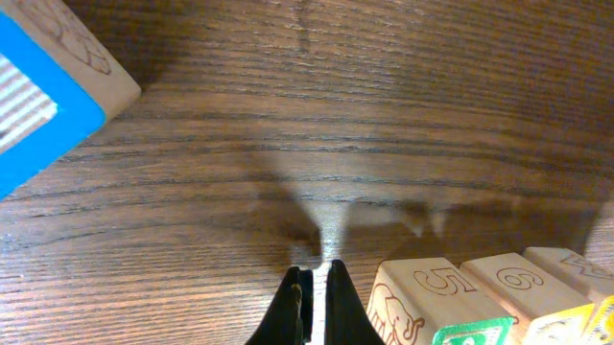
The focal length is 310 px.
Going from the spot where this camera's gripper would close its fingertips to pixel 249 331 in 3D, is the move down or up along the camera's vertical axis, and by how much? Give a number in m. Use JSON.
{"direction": "down", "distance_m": 0.019}

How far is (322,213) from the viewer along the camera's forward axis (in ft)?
0.319

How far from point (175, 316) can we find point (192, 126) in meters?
0.059

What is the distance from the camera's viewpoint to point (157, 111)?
0.073m

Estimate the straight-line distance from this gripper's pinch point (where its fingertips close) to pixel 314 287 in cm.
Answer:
1.3

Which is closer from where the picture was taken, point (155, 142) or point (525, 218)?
point (155, 142)

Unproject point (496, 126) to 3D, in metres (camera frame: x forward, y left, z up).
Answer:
(0.107, -0.065, 0.016)

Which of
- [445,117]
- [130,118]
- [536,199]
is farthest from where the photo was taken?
[536,199]

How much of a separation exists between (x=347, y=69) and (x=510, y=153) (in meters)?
0.074

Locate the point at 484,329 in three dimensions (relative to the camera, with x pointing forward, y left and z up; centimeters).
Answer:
(8.9, -5.1, -4.5)

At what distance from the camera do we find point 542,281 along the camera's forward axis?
4.52 inches

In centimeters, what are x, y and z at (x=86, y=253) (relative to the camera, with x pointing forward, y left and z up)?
(7.9, 5.7, -2.1)

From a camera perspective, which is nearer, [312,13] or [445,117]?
[312,13]

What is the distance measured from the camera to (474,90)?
0.325 ft

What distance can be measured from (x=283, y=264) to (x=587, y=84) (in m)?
0.128

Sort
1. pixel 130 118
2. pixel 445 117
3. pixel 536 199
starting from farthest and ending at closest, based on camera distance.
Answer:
pixel 536 199
pixel 445 117
pixel 130 118

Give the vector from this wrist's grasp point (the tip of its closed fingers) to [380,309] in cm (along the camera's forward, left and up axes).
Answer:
(1.2, -2.6, -1.3)

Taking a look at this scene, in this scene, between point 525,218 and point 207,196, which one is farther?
point 525,218

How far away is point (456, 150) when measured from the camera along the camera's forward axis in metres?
0.105

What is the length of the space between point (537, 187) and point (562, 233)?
0.036m

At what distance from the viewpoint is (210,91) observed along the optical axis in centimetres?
7.5

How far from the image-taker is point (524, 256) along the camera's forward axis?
137 millimetres

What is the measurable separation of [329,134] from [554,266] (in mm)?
111

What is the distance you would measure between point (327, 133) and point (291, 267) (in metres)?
0.040

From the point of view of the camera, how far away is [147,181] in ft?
0.255

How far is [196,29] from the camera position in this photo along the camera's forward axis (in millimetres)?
70

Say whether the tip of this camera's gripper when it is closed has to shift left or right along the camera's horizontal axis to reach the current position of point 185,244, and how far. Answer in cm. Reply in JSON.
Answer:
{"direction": "left", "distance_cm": 3.3}
